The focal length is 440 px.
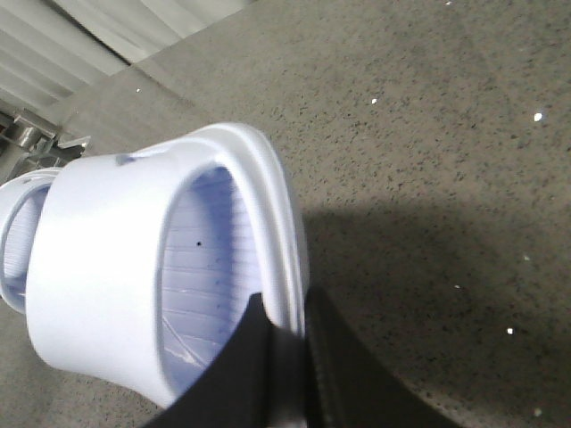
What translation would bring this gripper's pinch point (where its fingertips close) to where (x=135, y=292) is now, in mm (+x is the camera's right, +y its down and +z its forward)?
(-42, -8, 1)

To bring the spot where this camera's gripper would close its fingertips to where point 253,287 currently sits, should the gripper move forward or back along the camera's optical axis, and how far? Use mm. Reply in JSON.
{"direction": "forward", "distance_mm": 22}

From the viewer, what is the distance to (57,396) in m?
0.476

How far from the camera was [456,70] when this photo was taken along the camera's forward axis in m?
0.315

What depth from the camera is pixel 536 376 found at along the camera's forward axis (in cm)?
19.5

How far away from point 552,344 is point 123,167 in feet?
0.639

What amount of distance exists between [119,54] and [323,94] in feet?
2.346

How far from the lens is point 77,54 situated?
3.256 feet

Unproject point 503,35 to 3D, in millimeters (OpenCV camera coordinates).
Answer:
(147, -116, 301)

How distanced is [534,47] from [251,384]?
293 millimetres

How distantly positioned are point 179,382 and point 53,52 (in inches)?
43.15

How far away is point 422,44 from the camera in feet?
1.157

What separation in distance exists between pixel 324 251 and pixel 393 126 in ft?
0.355

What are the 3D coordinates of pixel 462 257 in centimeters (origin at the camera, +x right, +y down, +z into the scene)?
(9.7, 2.9, 24.5)

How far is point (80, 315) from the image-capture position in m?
0.126

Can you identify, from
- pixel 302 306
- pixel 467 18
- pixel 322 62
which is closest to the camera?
pixel 302 306

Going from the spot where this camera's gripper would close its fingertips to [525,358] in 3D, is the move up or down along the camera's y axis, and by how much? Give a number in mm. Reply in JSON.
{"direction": "down", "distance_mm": 38}

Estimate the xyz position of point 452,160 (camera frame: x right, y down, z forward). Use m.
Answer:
(0.105, -0.029, 0.280)

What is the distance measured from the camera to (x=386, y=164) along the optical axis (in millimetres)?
316

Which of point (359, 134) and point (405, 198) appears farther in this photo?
point (359, 134)

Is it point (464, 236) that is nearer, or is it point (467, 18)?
point (464, 236)

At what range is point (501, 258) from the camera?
230 mm

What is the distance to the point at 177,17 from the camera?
775mm

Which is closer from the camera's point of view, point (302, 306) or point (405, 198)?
point (302, 306)

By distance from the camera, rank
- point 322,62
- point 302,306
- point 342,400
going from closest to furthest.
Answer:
1. point 342,400
2. point 302,306
3. point 322,62

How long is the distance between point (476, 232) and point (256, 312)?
0.184 m

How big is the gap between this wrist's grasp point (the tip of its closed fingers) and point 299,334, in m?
0.023
